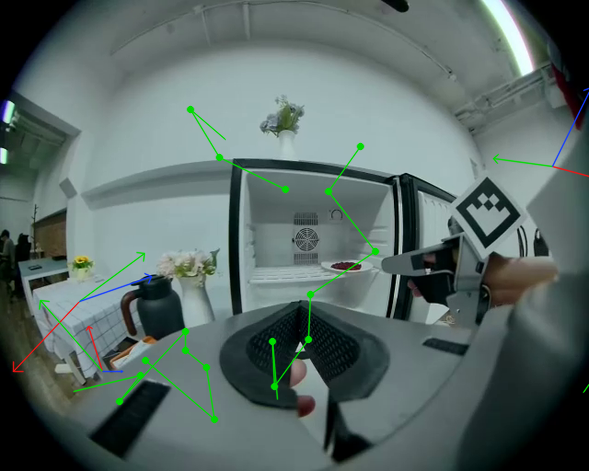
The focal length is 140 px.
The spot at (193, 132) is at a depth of 619 mm.
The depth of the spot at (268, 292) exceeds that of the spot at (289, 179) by 172 mm.
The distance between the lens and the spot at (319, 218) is 509 mm.
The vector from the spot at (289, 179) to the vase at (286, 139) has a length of 248 mm.
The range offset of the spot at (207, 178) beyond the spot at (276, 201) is 321 mm.
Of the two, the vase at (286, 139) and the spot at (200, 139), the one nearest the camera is the vase at (286, 139).
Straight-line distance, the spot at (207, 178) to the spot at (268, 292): 806 mm.
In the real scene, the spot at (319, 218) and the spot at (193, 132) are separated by 914 mm, point to point.
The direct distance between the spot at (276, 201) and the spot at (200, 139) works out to 693 mm.
